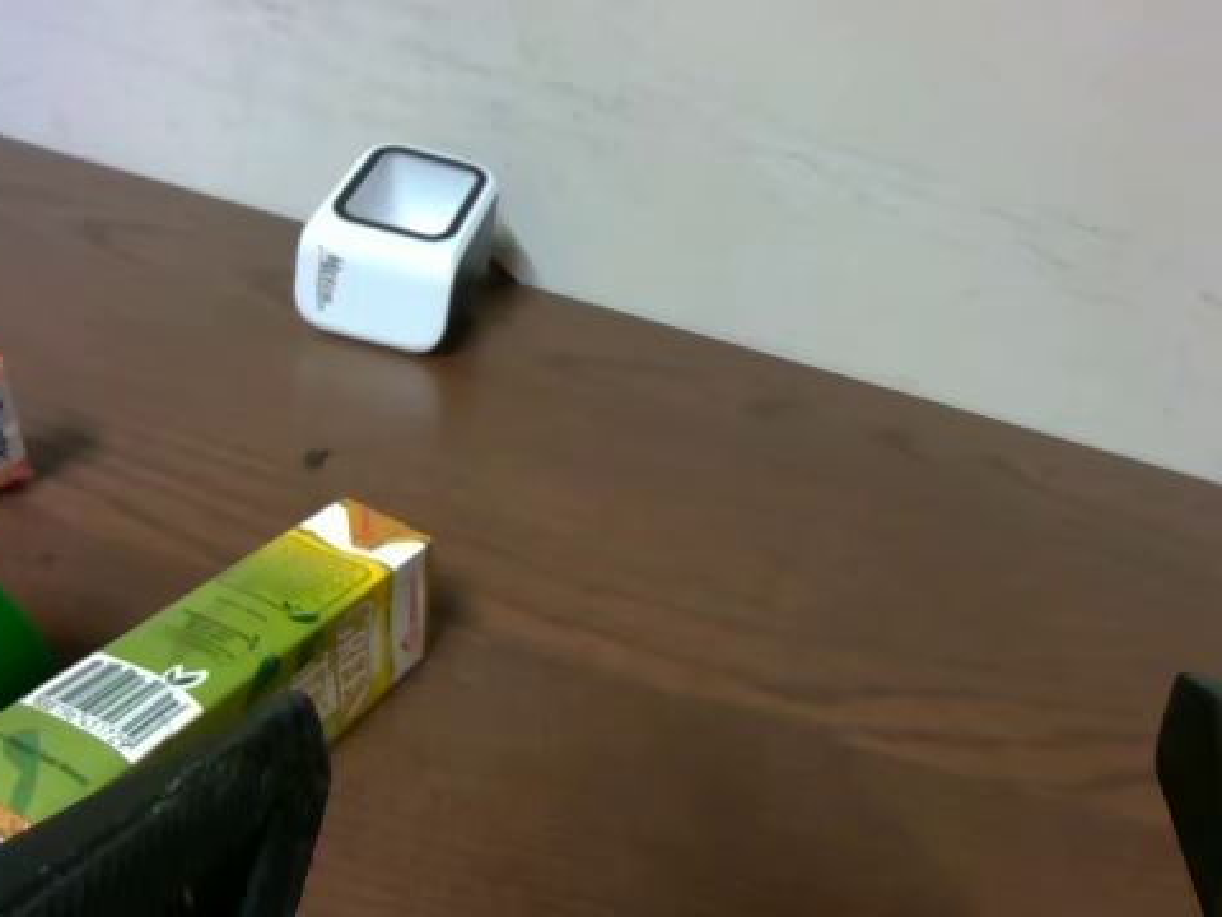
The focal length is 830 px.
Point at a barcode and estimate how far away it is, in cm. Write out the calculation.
Pixel: (110, 699)
Edge pixels: (95, 735), (133, 666)
Size in pixels = √((133 − 95)² + (735 − 666)²) = 79 px
True size ≈ 1.8 cm
Depth = focal length × true size ÷ size in pixels = 830 × 1.8 ÷ 79 = 18.9 cm
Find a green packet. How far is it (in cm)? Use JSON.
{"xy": [309, 620], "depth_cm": 23.2}
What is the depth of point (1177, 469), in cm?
63.6
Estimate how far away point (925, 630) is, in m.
0.391
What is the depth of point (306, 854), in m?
0.092
